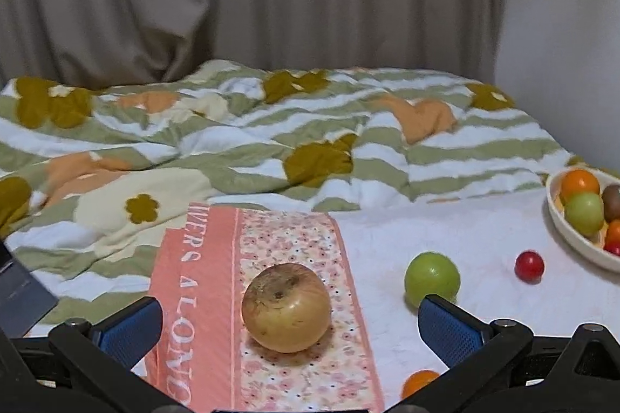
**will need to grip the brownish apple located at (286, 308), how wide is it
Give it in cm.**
7.0 cm.

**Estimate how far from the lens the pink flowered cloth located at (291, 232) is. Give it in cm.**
44.7 cm.

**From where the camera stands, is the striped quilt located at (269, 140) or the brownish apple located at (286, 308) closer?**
The brownish apple.

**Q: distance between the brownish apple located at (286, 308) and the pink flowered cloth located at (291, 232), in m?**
0.159 m.

